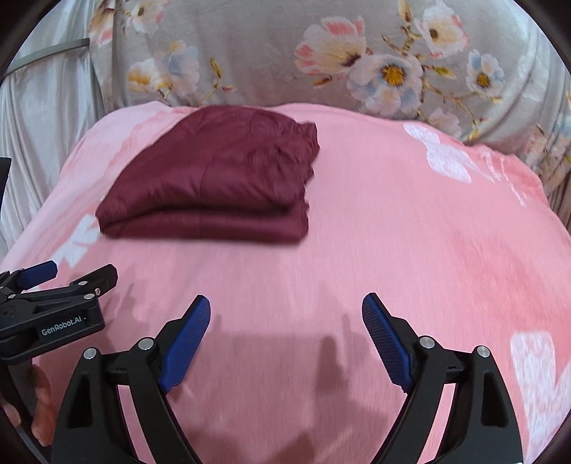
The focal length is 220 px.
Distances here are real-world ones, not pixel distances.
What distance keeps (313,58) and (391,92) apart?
228mm

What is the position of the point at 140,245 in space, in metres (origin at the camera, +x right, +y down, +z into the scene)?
(-0.160, 0.007, 0.204)

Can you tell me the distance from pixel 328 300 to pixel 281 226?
0.247 ft

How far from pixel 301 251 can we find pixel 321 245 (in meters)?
0.02

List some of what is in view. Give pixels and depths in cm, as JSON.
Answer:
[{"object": "pink blanket", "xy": [410, 232], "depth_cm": 21.6}]

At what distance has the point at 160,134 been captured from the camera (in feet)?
1.45

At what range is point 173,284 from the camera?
0.17m

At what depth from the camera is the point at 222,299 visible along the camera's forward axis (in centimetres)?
16.2

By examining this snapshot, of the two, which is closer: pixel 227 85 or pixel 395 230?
pixel 395 230

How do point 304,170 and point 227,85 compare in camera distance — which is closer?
point 304,170

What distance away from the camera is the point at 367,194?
0.27 meters

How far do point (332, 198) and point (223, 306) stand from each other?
17.6 cm

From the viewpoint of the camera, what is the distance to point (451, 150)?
435 millimetres

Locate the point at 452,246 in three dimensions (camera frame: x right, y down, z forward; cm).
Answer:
(19.0, 0.8, 20.1)

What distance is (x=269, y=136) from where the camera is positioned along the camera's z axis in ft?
0.77

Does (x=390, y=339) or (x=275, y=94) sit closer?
(x=390, y=339)

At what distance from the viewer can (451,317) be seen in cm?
14.1

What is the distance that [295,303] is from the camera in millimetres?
161
